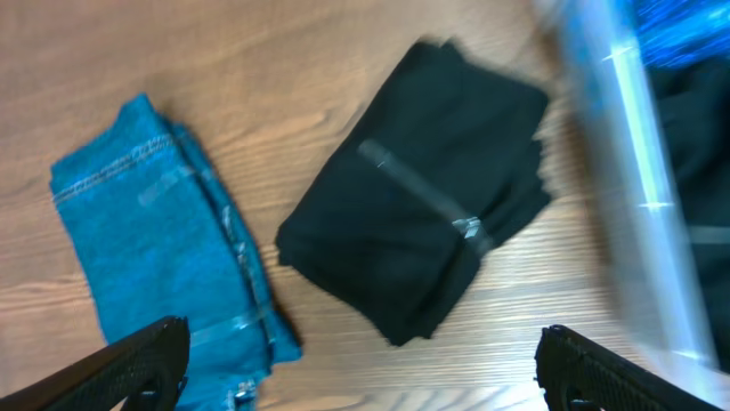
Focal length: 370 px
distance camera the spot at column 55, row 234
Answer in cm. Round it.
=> Depth: 44 centimetres.
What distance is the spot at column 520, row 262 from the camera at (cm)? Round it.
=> 33 centimetres or so.
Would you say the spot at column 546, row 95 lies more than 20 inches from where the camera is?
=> nope
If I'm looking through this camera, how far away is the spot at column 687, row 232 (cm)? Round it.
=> Around 30 centimetres.
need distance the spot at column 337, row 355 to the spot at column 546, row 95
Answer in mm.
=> 307 millimetres
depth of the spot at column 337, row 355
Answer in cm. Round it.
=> I'd estimate 38 centimetres.
